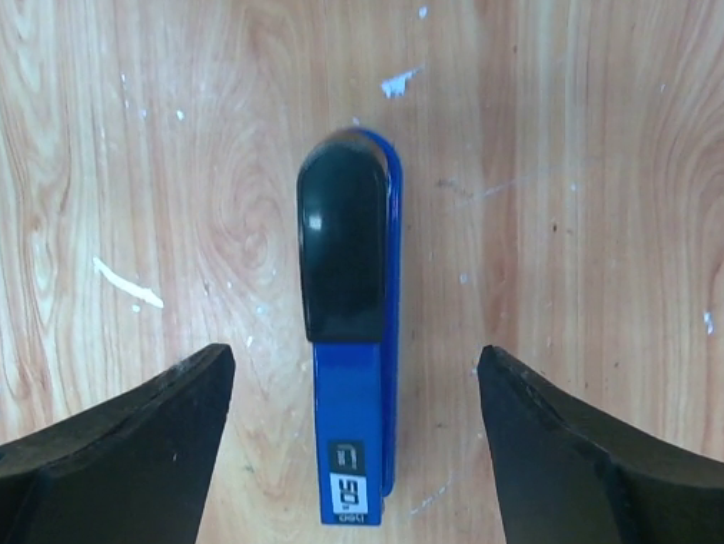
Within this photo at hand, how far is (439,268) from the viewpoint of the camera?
0.228 metres

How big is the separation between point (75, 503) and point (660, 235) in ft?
0.724

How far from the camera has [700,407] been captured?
0.230 metres

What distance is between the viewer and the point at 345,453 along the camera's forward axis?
199mm

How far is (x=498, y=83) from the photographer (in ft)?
0.708

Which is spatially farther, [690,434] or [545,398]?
[690,434]

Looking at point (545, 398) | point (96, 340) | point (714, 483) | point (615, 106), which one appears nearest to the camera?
point (714, 483)

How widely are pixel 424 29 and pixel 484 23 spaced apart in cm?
2.3

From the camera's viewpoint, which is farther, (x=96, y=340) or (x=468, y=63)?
(x=96, y=340)

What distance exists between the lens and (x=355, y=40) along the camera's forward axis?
0.216 m

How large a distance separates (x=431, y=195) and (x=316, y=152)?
0.073 meters

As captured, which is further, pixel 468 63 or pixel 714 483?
pixel 468 63

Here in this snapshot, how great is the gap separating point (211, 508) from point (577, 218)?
0.203 metres

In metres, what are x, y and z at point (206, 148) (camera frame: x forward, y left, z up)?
(0.226, 0.062, 0.050)

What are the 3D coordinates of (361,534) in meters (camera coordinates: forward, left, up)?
(0.248, 0.000, -0.119)

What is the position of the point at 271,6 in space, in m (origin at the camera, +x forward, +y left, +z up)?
(0.216, 0.035, 0.102)

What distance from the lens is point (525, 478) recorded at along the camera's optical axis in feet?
0.340

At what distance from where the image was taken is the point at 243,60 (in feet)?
0.722

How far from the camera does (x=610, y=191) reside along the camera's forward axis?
0.219 meters

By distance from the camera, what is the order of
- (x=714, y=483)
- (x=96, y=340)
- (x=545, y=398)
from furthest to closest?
1. (x=96, y=340)
2. (x=545, y=398)
3. (x=714, y=483)

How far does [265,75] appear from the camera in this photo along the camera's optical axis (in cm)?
22.0
